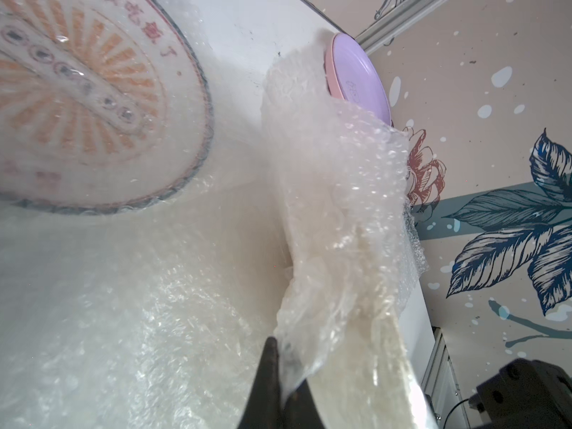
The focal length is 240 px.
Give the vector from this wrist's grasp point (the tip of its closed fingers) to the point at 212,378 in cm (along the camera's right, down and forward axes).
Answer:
(-5.3, 6.9, 8.9)

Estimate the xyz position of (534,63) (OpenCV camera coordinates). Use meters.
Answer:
(0.457, -0.262, 0.456)

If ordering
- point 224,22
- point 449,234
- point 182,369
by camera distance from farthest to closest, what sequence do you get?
1. point 449,234
2. point 224,22
3. point 182,369

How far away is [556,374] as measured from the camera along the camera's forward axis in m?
0.148

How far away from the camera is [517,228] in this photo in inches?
20.00

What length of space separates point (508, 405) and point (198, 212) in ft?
0.790

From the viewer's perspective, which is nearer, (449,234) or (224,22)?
(224,22)

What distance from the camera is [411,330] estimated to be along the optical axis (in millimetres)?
499

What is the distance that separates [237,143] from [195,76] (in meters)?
0.068

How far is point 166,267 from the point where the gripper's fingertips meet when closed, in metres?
0.116

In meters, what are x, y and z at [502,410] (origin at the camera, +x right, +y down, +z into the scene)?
(0.132, 0.113, 0.155)

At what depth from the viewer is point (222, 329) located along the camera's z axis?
19.8 centimetres

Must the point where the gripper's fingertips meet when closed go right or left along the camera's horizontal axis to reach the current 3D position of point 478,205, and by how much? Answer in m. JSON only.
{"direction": "right", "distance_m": 0.425}

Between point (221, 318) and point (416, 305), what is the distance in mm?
501

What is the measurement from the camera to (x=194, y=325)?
0.597ft

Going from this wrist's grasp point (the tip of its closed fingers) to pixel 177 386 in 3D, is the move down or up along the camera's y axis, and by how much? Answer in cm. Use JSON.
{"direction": "down", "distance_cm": 6.3}

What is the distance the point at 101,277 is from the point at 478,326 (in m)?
0.748

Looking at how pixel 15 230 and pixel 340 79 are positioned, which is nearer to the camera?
pixel 15 230

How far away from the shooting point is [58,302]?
0.425ft

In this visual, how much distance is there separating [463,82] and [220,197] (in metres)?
0.597

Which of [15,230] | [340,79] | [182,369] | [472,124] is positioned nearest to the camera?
[15,230]

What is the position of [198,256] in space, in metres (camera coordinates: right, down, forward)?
(-0.072, 0.032, 0.194)

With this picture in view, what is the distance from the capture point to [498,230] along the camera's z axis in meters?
0.530

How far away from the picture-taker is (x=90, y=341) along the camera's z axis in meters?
0.137

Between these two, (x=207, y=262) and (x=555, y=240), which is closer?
(x=207, y=262)

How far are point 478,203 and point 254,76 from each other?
1.783 feet

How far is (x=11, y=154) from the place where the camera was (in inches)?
4.81
